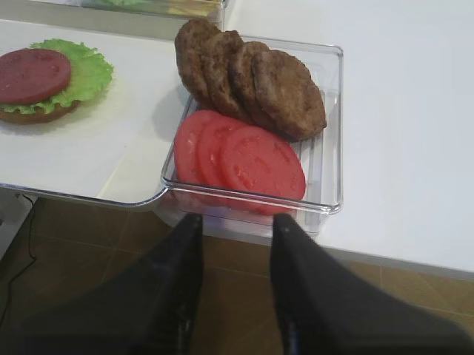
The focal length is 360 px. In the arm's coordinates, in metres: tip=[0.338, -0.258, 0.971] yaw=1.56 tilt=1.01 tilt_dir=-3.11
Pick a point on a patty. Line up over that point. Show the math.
Patty: pixel (289, 95)
Going straight down, the gripper lands at: (247, 337)
Gap right in the picture: about 0.041 m
Gap up in the picture: about 0.192 m
Picture right, in the arm's axes = (cos(yaw), sin(yaw)) = (cos(1.56), sin(1.56)) = (0.011, 1.000)
Picture up, in the arm's axes = (-sin(yaw), cos(yaw)) = (-1.000, 0.011)
Move = gap right * picture right + gap up * picture up = 0.041 * (0.011, 1.000) + 0.192 * (-1.000, 0.011) = (-0.192, 0.043) m
Goal = tip + move = (0.338, -0.258) + (-0.192, 0.043) = (0.146, -0.215) m
Distance to move = sqrt((-0.192)^2 + 0.043^2) = 0.197 m
Lined up to begin with (within 0.02 m)? 0.197 >= 0.02, so no
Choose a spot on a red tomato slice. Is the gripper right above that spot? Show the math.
Red tomato slice: pixel (259, 163)
Going straight down, the gripper lands at: (247, 337)
Gap right in the picture: about 0.012 m
Gap up in the picture: about 0.122 m
Picture right, in the arm's axes = (cos(yaw), sin(yaw)) = (cos(1.56), sin(1.56)) = (0.011, 1.000)
Picture up, in the arm's axes = (-sin(yaw), cos(yaw)) = (-1.000, 0.011)
Move = gap right * picture right + gap up * picture up = 0.012 * (0.011, 1.000) + 0.122 * (-1.000, 0.011) = (-0.122, 0.013) m
Goal = tip + move = (0.338, -0.258) + (-0.122, 0.013) = (0.216, -0.245) m
Distance to move = sqrt((-0.122)^2 + 0.013^2) = 0.123 m
Lined up (within 0.02 m)? 0.123 >= 0.02, so no
